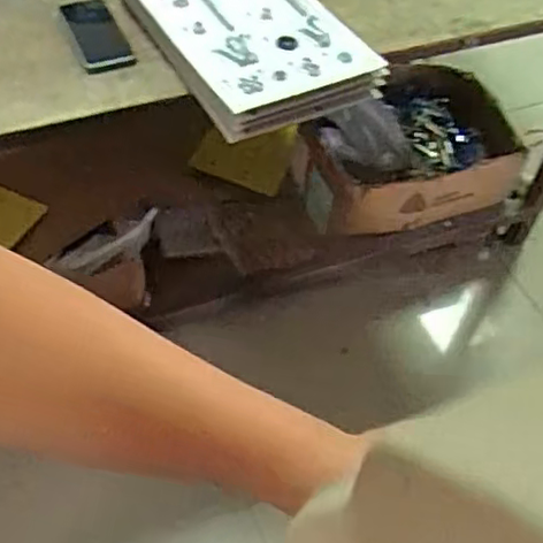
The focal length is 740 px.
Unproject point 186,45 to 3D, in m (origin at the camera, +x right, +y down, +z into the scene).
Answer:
(-0.126, -0.335, 1.082)

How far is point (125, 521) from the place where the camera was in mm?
1407

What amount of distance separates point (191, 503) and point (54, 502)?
273mm

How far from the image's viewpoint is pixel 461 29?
1.275 meters

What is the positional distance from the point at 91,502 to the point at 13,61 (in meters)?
0.829

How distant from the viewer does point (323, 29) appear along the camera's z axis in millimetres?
1093

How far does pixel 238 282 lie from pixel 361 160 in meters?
0.414

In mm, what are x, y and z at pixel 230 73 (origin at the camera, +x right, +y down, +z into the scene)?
(-60, -286, 1054)

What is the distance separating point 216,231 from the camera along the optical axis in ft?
5.930

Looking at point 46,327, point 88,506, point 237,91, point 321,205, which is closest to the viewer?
point 46,327

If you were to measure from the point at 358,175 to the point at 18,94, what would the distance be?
2.714ft

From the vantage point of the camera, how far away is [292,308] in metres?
1.779

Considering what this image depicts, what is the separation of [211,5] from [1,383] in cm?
91.0

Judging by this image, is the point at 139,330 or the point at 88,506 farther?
the point at 88,506

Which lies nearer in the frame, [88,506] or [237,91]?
[237,91]

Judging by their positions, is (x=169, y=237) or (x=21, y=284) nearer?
(x=21, y=284)

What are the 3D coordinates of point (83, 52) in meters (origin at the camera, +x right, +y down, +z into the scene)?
(-0.291, -0.338, 1.120)

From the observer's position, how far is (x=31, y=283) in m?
0.365

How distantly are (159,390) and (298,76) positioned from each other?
768 mm

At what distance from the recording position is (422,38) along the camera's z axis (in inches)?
49.08

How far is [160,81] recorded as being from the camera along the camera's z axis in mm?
1069

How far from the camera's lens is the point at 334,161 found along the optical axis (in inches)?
66.41

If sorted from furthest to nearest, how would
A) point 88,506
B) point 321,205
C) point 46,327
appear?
point 321,205, point 88,506, point 46,327
